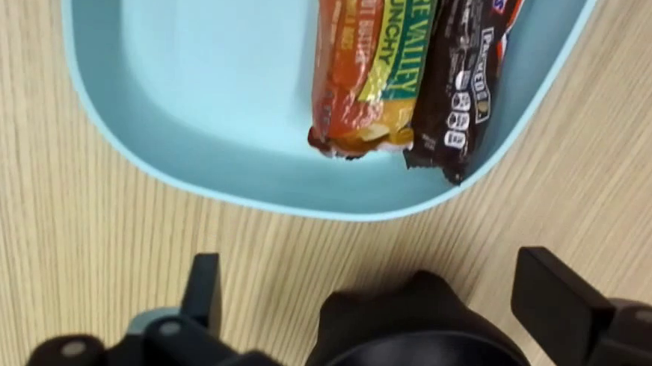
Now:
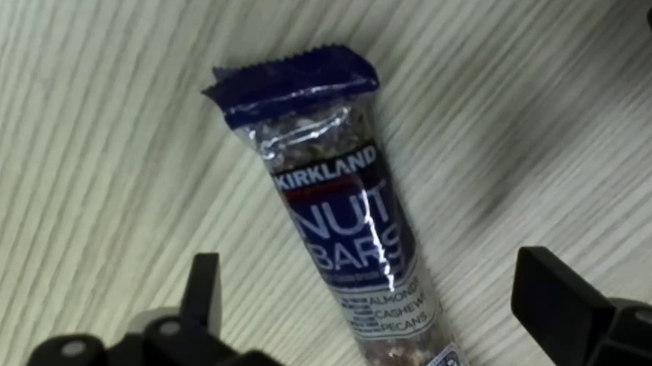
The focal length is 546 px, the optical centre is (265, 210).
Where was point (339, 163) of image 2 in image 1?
out of view
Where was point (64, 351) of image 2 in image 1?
on the gripper
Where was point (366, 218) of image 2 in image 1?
out of view
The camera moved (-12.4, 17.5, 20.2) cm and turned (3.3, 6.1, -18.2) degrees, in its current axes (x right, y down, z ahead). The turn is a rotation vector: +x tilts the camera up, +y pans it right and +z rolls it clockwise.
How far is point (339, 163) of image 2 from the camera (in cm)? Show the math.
Match in image 1: out of view, so can't triangulate
Depth ≈ 14.8 cm
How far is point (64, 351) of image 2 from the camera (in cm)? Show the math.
Match in image 1: it moves with the camera, so can't triangulate
Depth ≈ 10.5 cm
